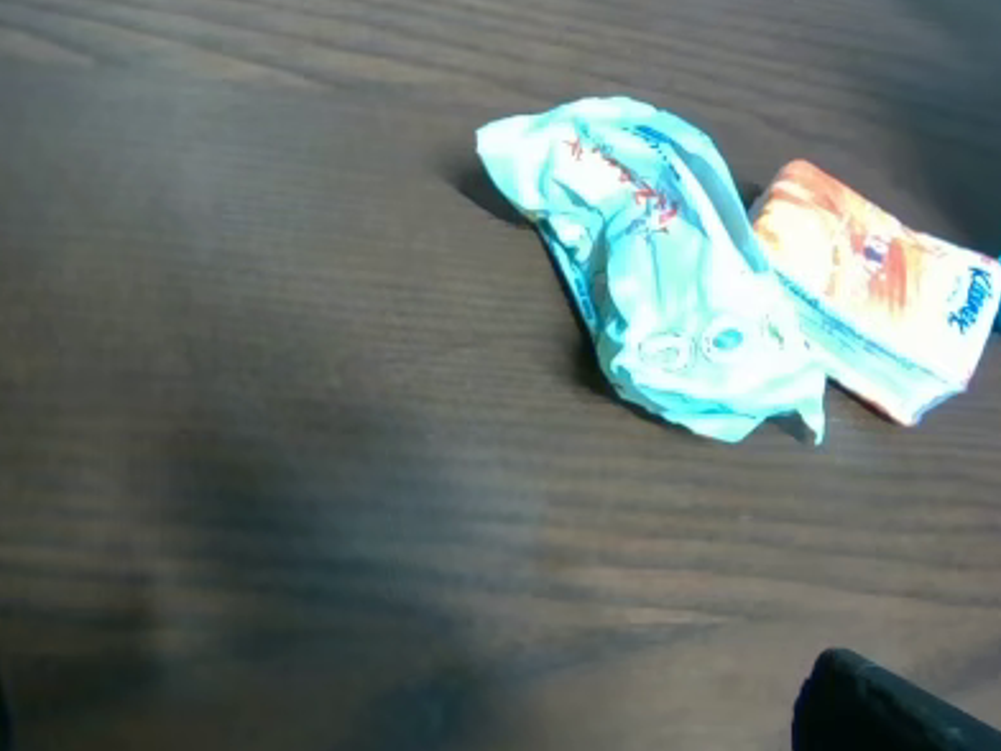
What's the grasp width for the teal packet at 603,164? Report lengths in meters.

0.049 meters.

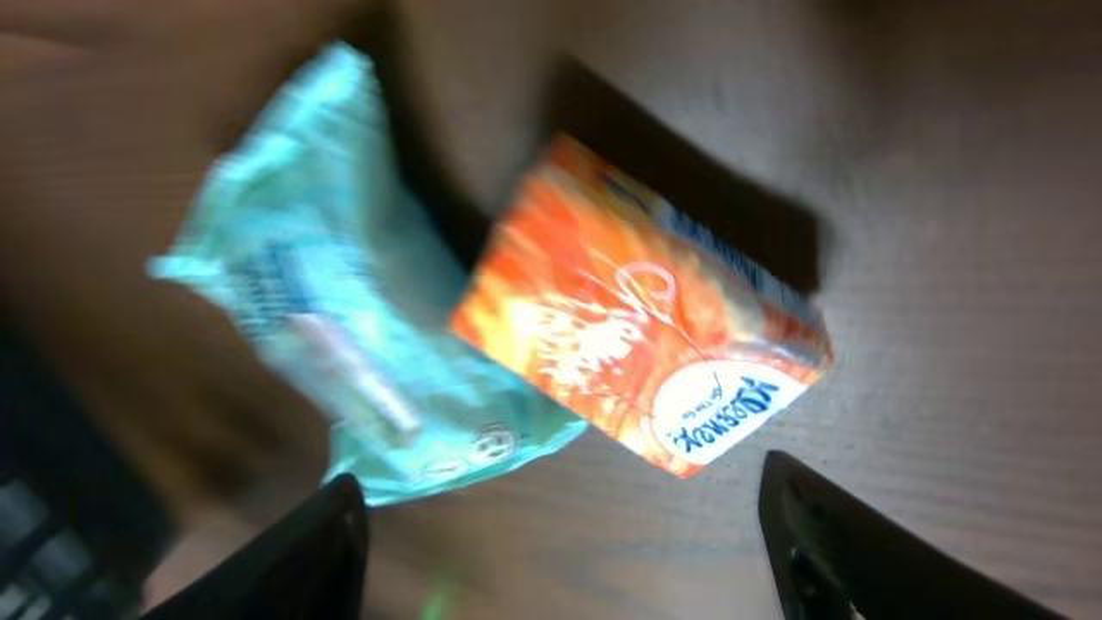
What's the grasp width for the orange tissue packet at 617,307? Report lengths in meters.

0.070 meters.

